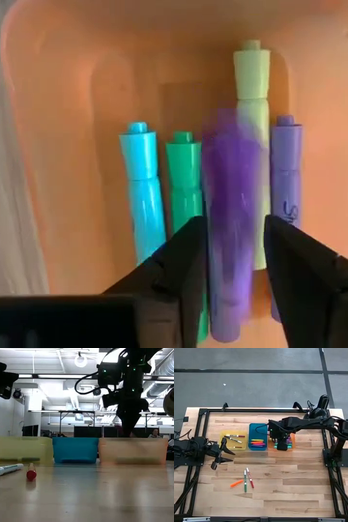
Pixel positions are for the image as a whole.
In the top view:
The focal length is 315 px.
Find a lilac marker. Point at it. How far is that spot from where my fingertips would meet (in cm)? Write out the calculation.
Where the fingertips would meet: pixel (239, 226), depth ≈ 10.9 cm
Lilac marker: pixel (285, 174), depth ≈ 16.7 cm
Forward = object depth - fingertip depth = 16.7 - 10.9 = 5.8 cm
Right of the fingertips ≈ 3.0 cm
Down from the fingertips ≈ -1.8 cm
Straight-line distance = √(forward² + right² + down²) = √(5.8² + 3.0² + (-1.8)²) = 6.8 cm
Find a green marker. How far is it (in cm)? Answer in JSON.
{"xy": [182, 174], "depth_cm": 16.3}
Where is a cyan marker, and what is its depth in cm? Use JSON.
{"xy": [142, 188], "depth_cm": 16.4}
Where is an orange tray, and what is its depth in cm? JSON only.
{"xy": [58, 145], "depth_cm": 16.8}
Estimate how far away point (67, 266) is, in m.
0.181
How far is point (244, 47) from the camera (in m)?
0.164
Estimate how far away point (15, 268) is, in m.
0.178
